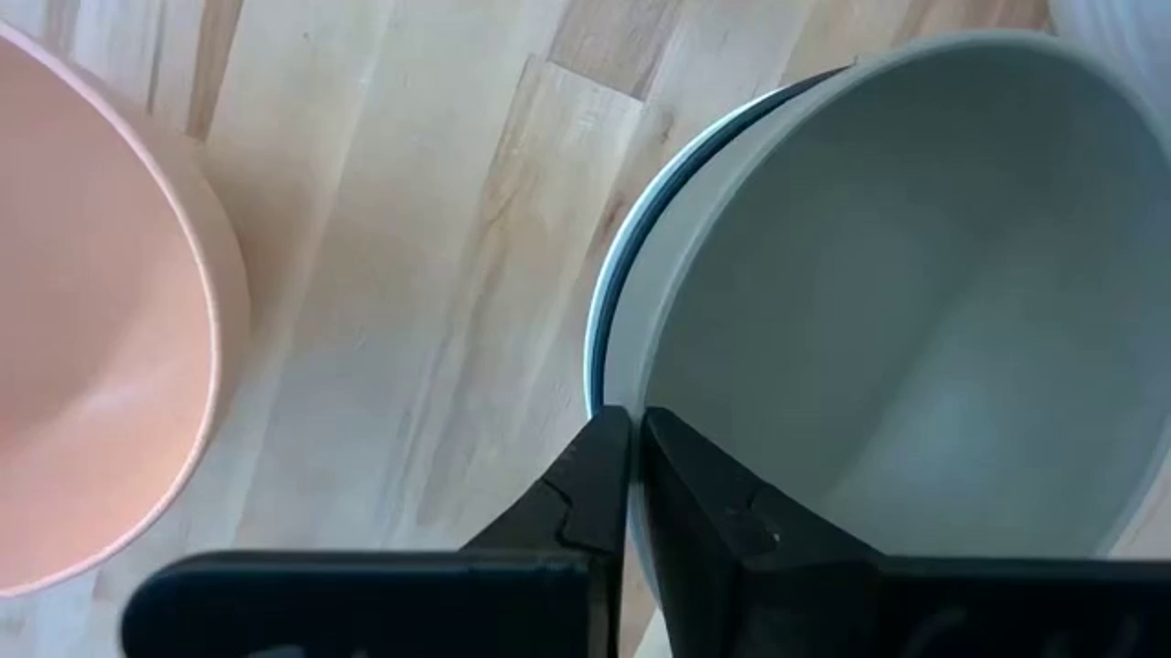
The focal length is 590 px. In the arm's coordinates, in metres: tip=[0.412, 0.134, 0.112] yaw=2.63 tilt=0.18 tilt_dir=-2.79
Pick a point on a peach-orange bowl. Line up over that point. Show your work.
Peach-orange bowl: pixel (123, 291)
Going straight down, the gripper lands at: (579, 315)
Gap right in the image ≈ -0.161 m
Gap up in the image ≈ 0.015 m
Image right, in the arm's axes = (cos(yaw), sin(yaw)) = (cos(2.63), sin(2.63)) = (-0.872, 0.490)
Image up, in the arm's axes = (-sin(yaw), cos(yaw)) = (-0.490, -0.872)
Move = gap right × image right + gap up × image up = -0.161 × (-0.872, 0.490) + 0.015 × (-0.490, -0.872) = (0.133, -0.092) m
Goal = tip + move = (0.412, 0.134) + (0.133, -0.092) = (0.545, 0.042) m
Distance to move = √(0.133² + (-0.092)²) = 0.162 m
Lined up to begin with (within 0.02 m)? 0.162 ≥ 0.02, so no
